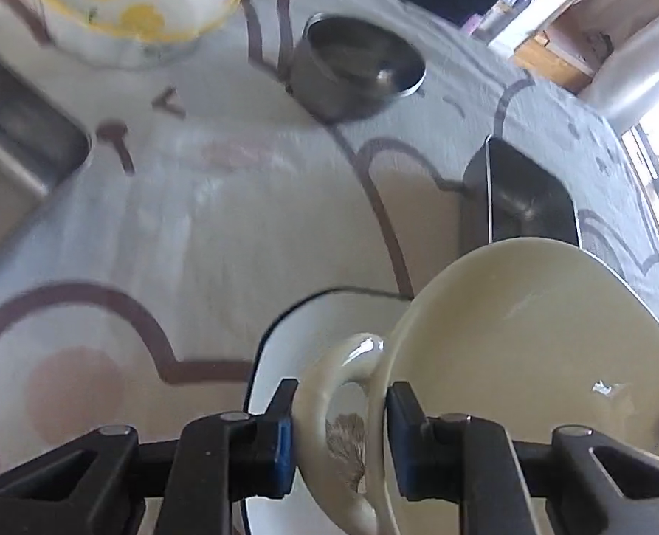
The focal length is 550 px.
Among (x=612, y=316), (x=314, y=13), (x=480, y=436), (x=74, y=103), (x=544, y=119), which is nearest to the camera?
(x=480, y=436)

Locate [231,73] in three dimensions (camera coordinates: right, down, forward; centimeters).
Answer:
(-6.9, -13.5, 36.3)

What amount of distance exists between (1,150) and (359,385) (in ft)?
0.754

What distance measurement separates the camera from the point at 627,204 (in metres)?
0.616

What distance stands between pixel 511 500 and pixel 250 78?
0.353 m

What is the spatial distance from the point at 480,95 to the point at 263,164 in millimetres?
294

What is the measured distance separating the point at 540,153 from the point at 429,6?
0.599 m

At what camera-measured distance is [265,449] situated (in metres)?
0.097

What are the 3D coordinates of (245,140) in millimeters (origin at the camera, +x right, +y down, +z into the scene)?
(-54, -80, 342)

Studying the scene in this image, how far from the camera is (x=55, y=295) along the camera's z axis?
23.9 cm

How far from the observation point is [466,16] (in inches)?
39.59

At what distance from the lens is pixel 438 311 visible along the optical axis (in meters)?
0.174

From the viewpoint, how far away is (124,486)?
81mm

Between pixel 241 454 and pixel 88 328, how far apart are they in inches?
6.88

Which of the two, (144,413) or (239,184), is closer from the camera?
(144,413)

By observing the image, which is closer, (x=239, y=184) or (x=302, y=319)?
(x=302, y=319)

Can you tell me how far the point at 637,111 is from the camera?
8.099 ft

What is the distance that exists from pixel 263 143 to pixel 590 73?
8.781 feet

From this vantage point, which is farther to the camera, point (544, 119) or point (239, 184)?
point (544, 119)

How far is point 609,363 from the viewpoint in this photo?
8.14 inches

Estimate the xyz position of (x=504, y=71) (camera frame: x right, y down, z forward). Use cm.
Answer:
(20.2, -22.7, 58.9)

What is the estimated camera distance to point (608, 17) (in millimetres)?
2584

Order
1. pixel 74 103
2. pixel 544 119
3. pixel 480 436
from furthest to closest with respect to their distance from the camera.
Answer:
pixel 544 119
pixel 74 103
pixel 480 436
